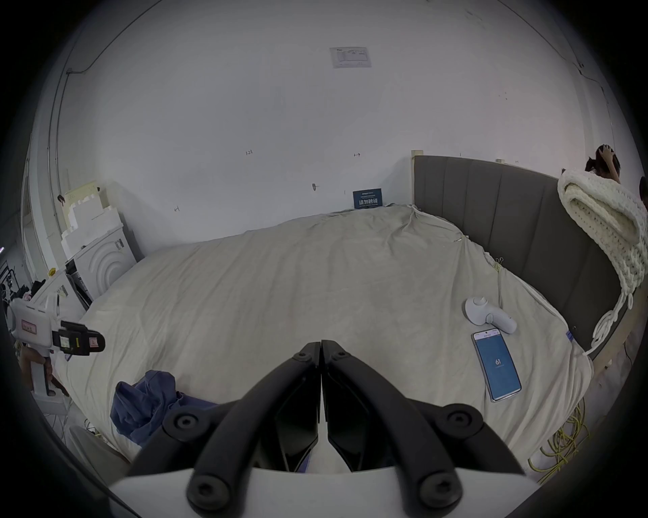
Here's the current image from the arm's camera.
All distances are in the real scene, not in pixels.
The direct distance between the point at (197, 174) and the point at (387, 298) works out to 127cm.
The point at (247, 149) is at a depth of 94cm.
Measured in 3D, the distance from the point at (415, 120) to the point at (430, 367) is 125cm.
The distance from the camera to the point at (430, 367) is 27cm.
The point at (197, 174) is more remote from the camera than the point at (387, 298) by 54cm.
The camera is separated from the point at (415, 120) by 88cm.
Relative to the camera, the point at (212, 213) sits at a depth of 111cm.
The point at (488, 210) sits 44cm from the camera.
